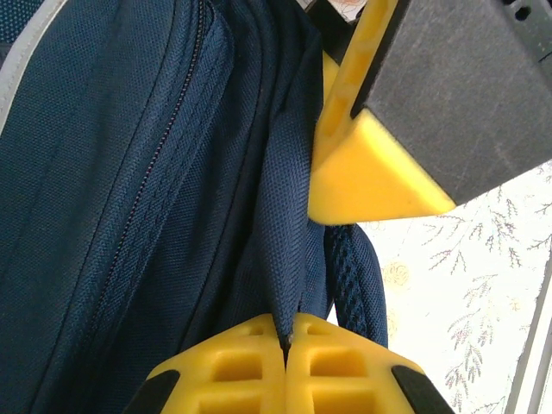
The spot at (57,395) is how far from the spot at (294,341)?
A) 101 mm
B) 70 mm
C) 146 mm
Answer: B
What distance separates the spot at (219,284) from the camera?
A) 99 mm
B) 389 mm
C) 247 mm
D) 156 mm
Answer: A
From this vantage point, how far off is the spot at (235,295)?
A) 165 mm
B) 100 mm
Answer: B
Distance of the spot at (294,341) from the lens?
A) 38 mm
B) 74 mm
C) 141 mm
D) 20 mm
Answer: B
